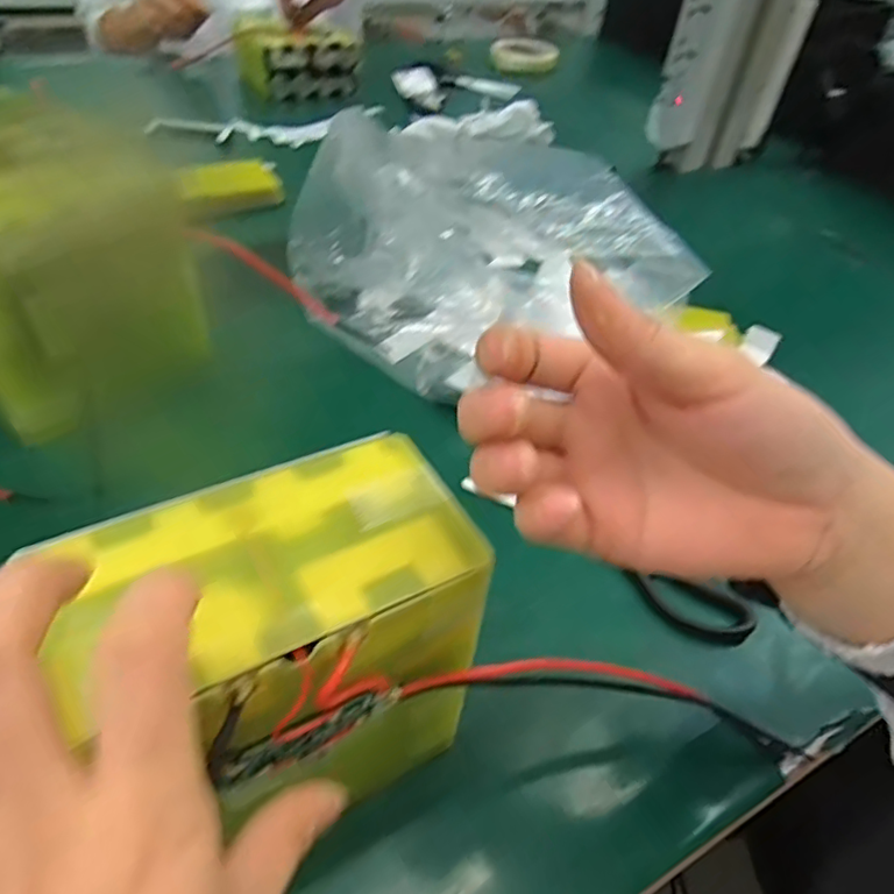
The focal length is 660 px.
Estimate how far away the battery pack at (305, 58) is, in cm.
95.9
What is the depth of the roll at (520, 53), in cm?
115.8
